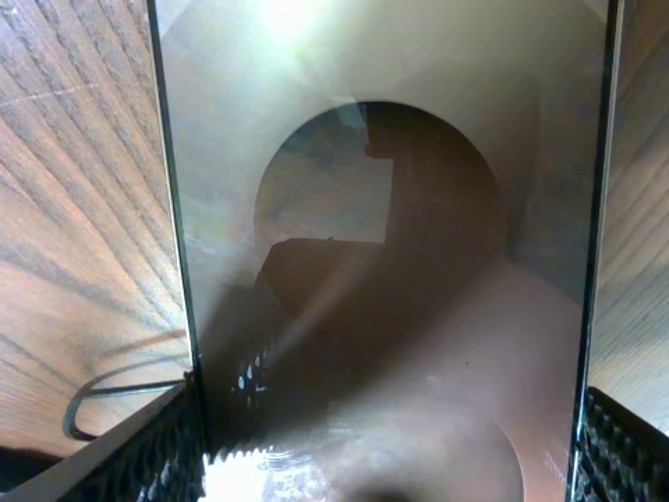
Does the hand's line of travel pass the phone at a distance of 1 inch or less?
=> no
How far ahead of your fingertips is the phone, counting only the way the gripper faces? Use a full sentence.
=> The forward offset of the phone from the gripper's fingertips along the approach axis is 0.4 inches.
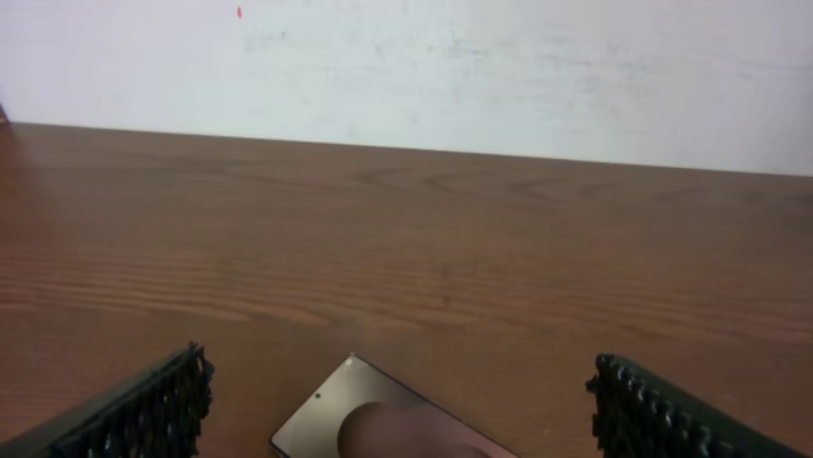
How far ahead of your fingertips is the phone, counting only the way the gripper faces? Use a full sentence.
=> The forward offset of the phone from the gripper's fingertips along the approach axis is 4.0 inches.
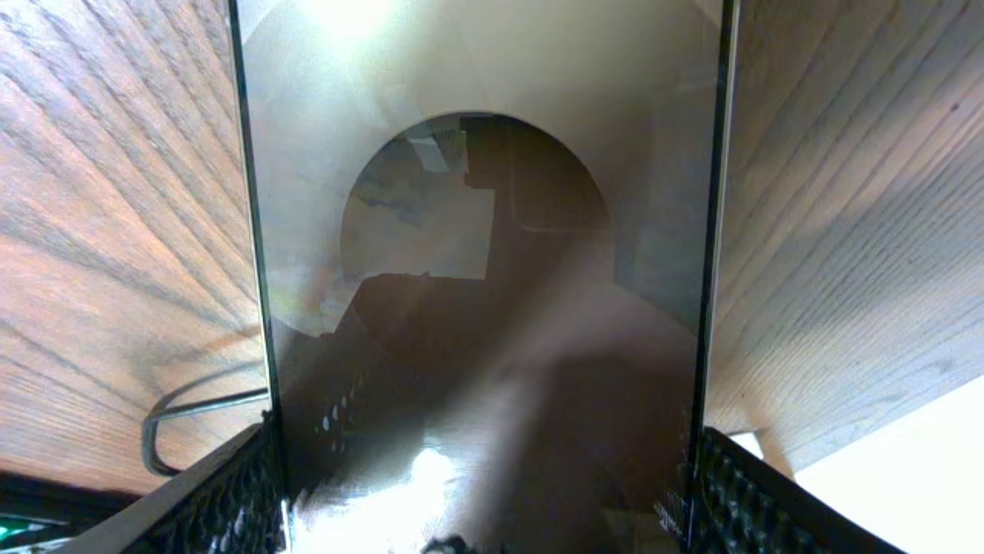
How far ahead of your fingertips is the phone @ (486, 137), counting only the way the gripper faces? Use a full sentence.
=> The forward offset of the phone from the gripper's fingertips along the approach axis is 0.6 inches.
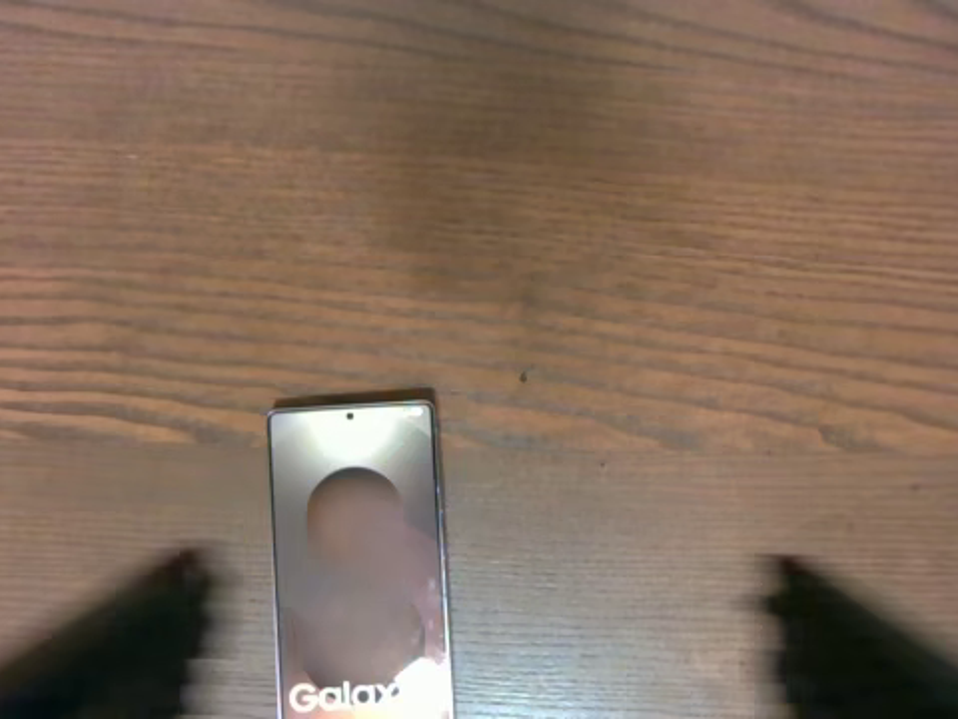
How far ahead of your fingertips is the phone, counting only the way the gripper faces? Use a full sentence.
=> The forward offset of the phone from the gripper's fingertips along the approach axis is 6.3 inches.
